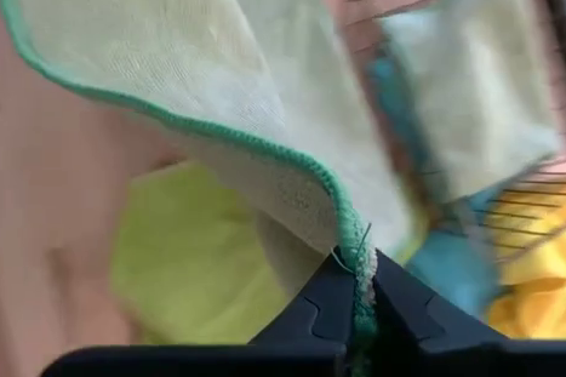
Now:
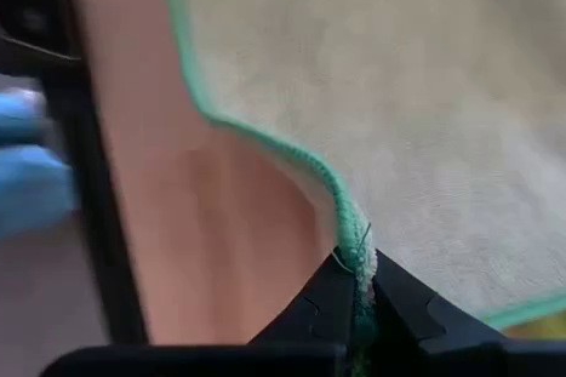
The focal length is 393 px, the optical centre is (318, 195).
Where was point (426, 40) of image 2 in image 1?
[66, 217]
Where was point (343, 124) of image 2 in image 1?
[16, 269]
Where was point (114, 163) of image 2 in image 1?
out of view
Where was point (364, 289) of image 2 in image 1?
on the gripper
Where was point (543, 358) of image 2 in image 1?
on the gripper
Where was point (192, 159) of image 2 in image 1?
out of view
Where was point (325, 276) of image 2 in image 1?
on the gripper
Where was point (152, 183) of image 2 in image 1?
out of view
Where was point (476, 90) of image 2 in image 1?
[100, 240]
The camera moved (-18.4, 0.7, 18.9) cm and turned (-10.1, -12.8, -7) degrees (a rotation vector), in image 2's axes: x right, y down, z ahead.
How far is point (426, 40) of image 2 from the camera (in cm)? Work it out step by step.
Match in image 1: (66, 217)
Lens distortion: small
Without the rotation = (66, 217) rotated by (10.1, 12.8, 7) degrees = (177, 126)
Shift in x = 177 − 426 = -249 px
Pixels from centre = 177 − 318 = -141 px
Depth = (focal length × move right − pixels from centre × move ahead) / shift = (393 × (-18.4) − (-141) × 18.9) / (-249) = (-7231.2 − (-2664.9)) / (-249) = -4566.3 / (-249) = 18.3 cm
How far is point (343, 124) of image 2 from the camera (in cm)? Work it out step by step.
Match in image 1: (16, 269)
Lens distortion: small
Without the rotation = (16, 269) rotated by (10.1, 12.8, 7) degrees = (137, 167)
Shift in x = 137 − 343 = -206 px
Pixels from centre = 137 − 318 = -181 px
Depth = (focal length × move right − pixels from centre × move ahead) / shift = (393 × (-18.4) − (-181) × 18.9) / (-206) = (-7231.2 − (-3420.9)) / (-206) = -3810.3 / (-206) = 18.5 cm
